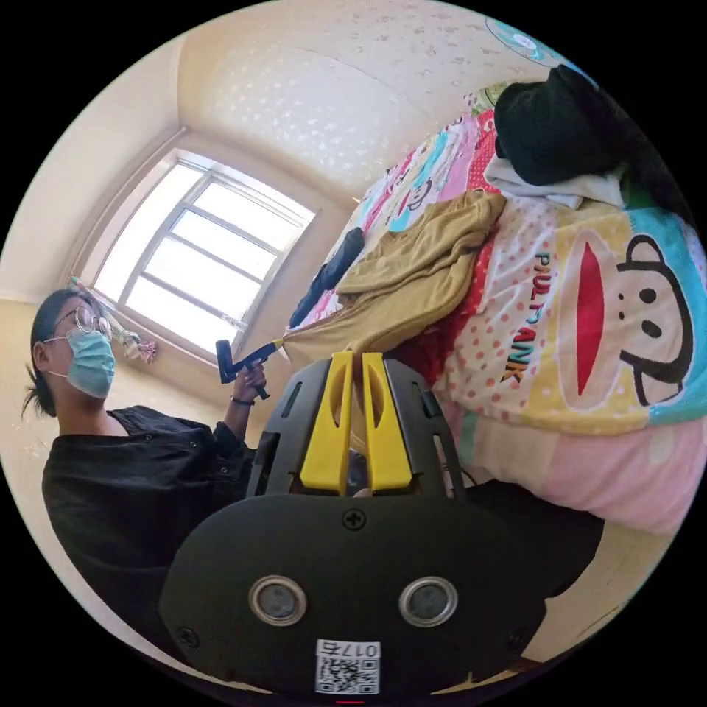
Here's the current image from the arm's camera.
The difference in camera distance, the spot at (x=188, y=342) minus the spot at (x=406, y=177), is 0.87 metres.
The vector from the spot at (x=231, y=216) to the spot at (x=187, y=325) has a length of 1.31 metres.
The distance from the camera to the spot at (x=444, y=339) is 0.29 metres.
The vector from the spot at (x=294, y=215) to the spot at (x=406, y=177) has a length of 1.66 metres.
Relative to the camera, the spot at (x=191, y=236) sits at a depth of 1.58 metres.
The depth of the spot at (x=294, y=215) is 2.02 metres.
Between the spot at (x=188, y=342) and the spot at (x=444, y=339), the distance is 2.35 metres.
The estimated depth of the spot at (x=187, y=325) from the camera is 1.74 metres.
